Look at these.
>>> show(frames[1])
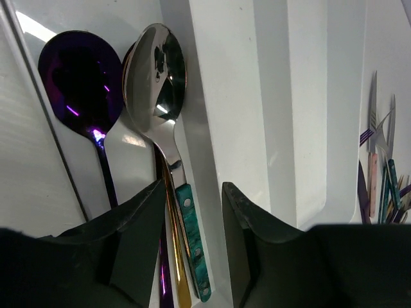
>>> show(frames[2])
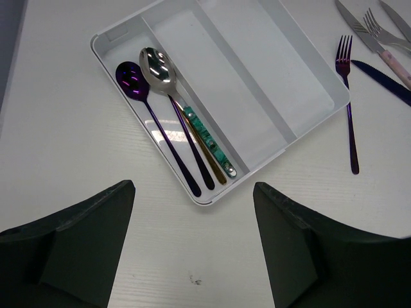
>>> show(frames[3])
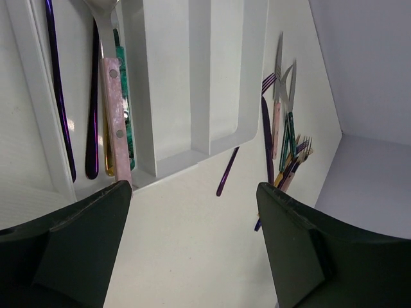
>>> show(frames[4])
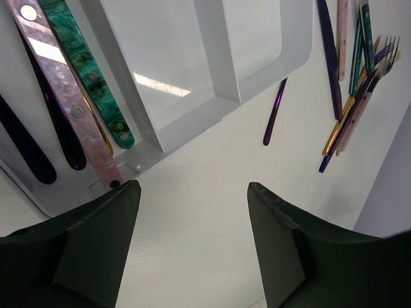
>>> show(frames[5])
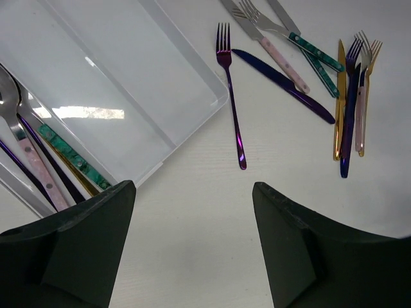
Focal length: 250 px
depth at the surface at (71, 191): 29.6 centimeters.
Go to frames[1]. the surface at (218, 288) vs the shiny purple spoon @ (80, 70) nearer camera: The shiny purple spoon @ (80, 70).
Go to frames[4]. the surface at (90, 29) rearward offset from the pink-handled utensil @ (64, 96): 2.8 centimeters.
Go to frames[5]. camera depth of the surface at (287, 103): 40.3 centimeters.
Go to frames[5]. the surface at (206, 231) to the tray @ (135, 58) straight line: 25.4 centimeters.
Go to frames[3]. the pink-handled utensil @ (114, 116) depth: 19.1 centimeters.
